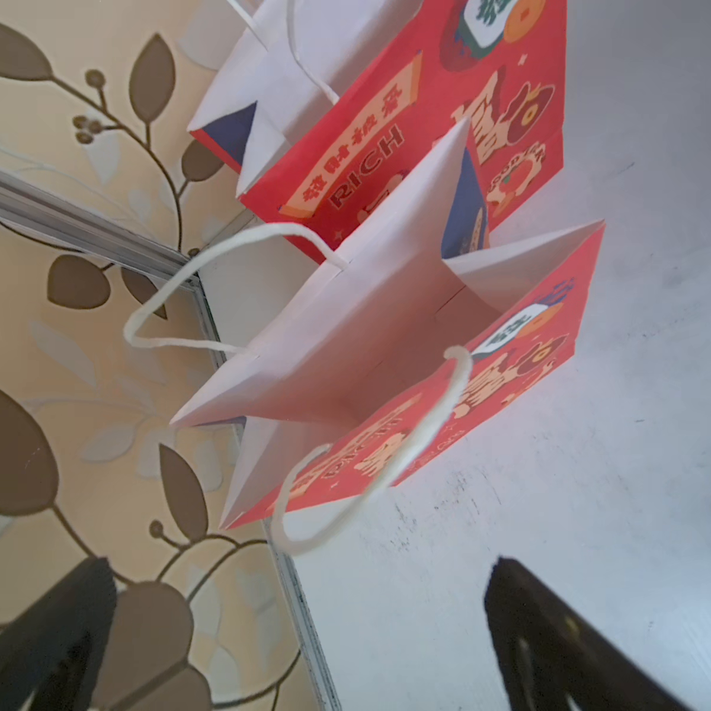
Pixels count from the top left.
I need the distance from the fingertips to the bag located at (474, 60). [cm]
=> 27.3 cm.
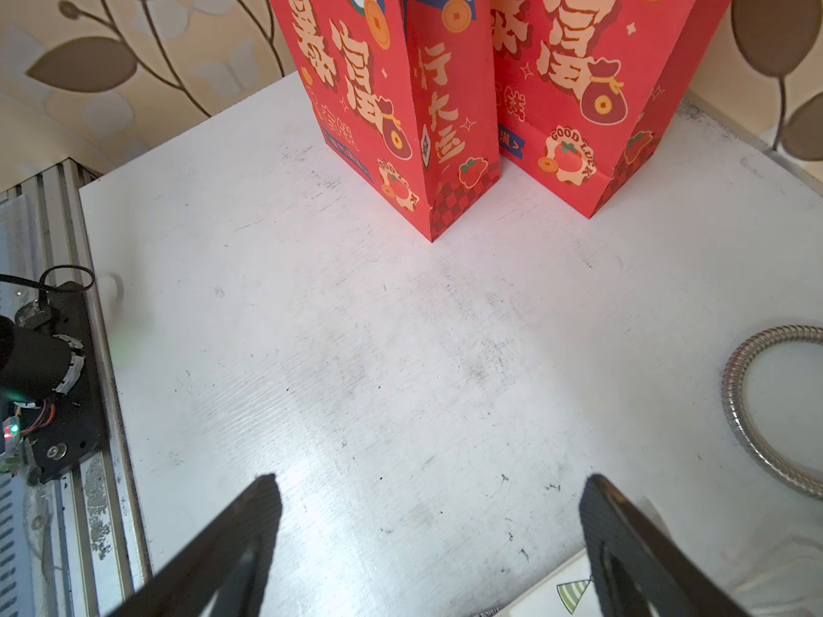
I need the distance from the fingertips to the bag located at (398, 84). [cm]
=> 24.4 cm.
